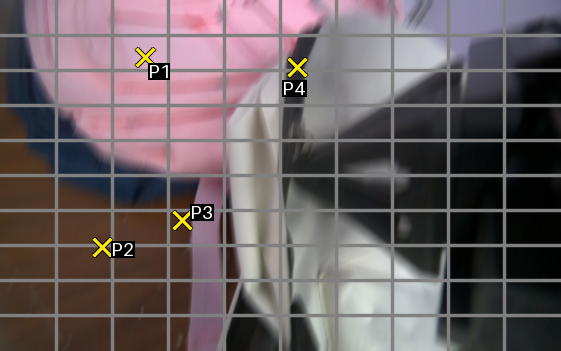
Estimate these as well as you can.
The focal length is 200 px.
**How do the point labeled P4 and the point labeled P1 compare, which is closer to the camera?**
The point labeled P4.

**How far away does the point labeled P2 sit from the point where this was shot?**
Around 14.9 centimetres.

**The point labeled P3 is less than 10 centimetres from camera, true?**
No.

